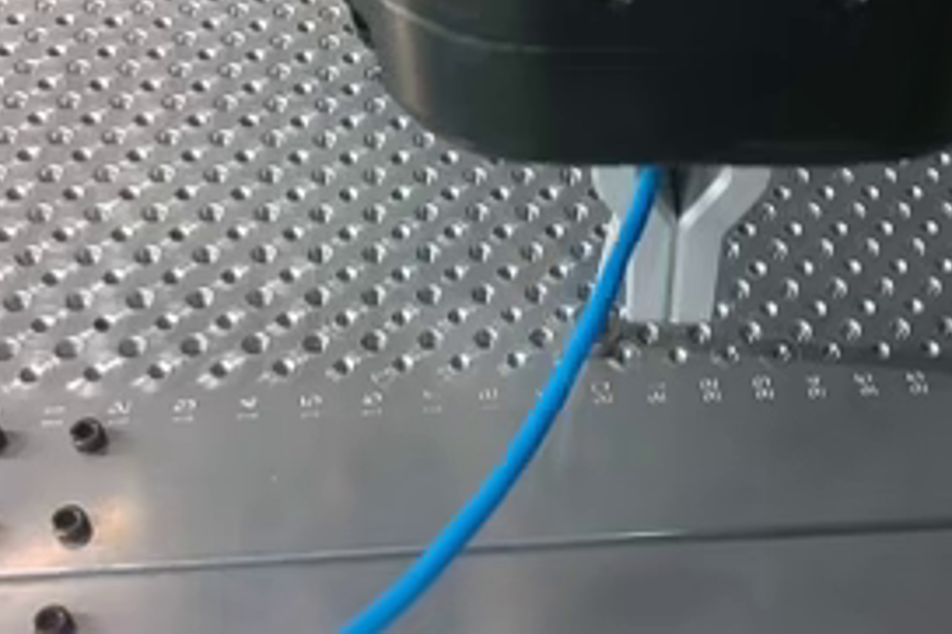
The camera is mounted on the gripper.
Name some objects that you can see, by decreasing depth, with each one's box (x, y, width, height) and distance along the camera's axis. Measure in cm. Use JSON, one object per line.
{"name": "black bolt", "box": [70, 417, 38, 38], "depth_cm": 33.5}
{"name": "black bolt", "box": [52, 504, 39, 42], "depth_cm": 32.1}

